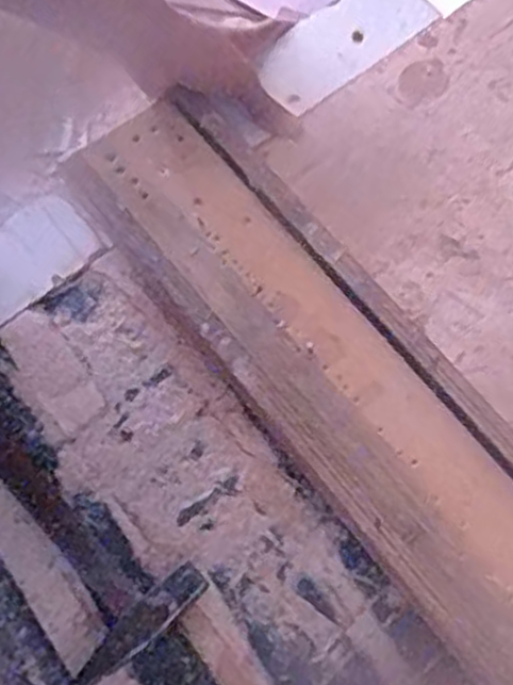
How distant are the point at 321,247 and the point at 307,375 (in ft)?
0.306

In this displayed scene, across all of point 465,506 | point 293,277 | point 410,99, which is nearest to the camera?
point 465,506

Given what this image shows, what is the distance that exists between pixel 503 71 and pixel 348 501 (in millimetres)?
387

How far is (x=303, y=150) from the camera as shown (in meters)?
0.639

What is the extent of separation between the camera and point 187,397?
22.40 inches

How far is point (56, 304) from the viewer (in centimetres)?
59.8

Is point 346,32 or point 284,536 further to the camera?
point 346,32

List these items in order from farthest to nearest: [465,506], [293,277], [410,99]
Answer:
[410,99]
[293,277]
[465,506]

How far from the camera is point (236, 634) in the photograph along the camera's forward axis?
513mm

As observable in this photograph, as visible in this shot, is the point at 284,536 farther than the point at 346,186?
No

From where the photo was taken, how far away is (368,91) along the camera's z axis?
653 mm

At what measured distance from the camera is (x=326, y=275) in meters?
0.573

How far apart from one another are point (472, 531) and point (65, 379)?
29.7 centimetres

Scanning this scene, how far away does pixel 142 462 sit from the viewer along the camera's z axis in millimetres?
555

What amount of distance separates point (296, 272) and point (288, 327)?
0.138ft

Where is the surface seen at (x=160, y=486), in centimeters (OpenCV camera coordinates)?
(-6.5, 9.8, 54.9)

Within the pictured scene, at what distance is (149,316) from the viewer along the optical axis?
1.931 ft

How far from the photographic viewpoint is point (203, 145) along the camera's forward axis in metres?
0.615

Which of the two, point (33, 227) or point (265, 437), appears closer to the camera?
point (265, 437)

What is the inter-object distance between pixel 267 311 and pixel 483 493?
19.3cm

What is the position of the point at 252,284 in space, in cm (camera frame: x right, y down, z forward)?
(-0.2, -4.1, 57.7)

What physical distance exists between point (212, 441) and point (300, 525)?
3.29 inches

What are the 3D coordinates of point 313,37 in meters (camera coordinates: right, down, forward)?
(0.048, -0.256, 0.674)
